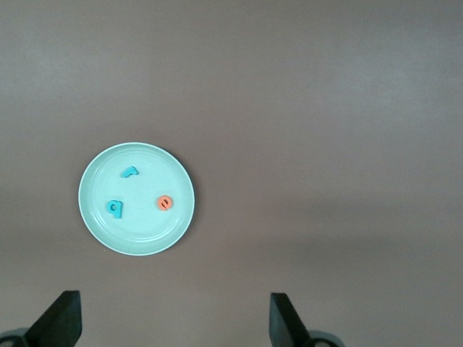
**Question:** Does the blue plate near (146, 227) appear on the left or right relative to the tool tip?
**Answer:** Left

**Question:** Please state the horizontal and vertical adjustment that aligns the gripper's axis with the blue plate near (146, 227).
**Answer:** Left 81 millimeters, down 69 millimeters

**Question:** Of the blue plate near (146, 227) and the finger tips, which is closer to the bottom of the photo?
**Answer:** The finger tips

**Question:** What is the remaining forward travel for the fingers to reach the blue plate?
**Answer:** 411 millimeters

